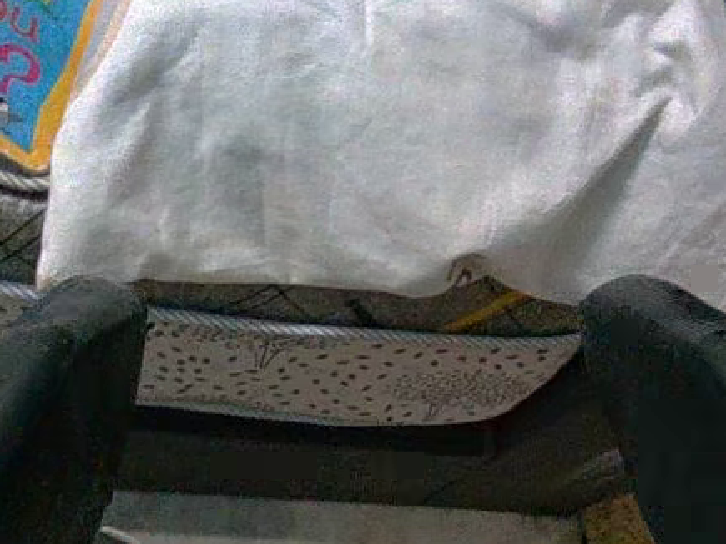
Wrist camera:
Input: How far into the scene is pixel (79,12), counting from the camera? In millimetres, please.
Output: 395 mm.
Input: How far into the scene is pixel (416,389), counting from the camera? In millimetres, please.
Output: 490 mm.
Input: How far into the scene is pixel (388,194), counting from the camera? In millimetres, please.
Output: 311 mm.
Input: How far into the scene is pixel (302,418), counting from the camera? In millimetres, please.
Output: 529 mm.
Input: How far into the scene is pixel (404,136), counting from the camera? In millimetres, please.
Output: 301 mm.
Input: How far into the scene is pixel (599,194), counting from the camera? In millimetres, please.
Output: 323 mm.
